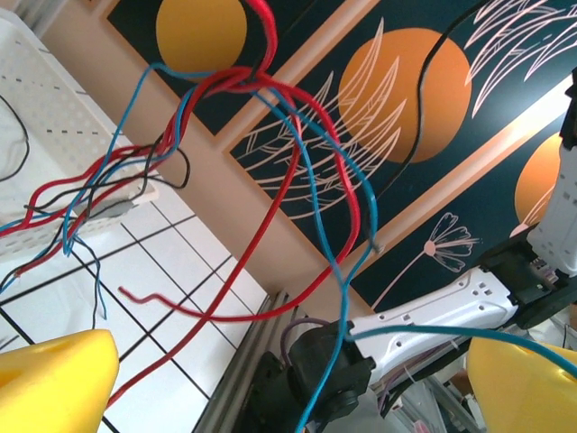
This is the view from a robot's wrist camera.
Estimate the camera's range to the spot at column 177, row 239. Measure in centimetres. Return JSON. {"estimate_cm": 55.6}
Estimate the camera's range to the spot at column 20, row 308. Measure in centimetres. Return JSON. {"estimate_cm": 29.7}
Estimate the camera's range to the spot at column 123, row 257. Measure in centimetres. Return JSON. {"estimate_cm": 43.6}
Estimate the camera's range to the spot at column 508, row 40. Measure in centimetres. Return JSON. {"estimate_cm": 58.5}
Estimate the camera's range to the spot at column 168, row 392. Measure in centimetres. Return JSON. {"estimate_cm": 35.3}
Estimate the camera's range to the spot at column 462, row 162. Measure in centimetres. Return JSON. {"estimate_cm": 63.6}
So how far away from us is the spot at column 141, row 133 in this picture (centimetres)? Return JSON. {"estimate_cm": 71.4}
